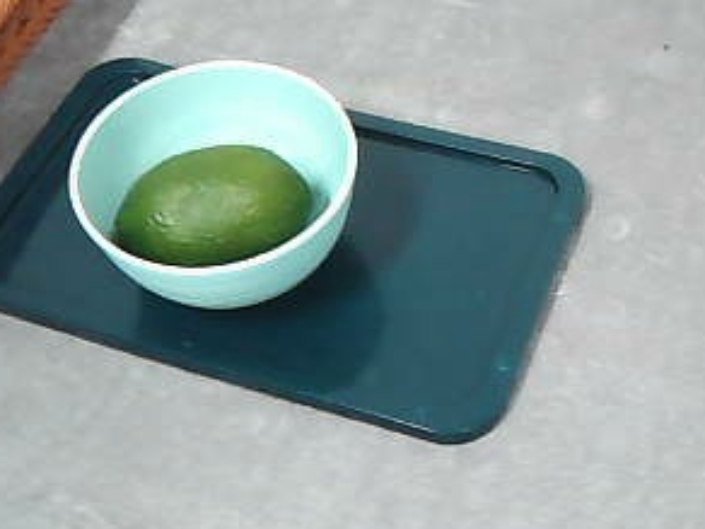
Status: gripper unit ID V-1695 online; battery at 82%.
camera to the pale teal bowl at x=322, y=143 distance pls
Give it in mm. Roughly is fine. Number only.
484
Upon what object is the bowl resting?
A dark teal tray.
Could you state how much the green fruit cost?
The photo does not show its price.
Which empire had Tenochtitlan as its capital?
The Aztec Empire.
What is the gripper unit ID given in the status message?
V-1695
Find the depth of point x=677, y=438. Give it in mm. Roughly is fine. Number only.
430
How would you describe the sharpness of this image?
Somewhat soft, with limited fine detail.
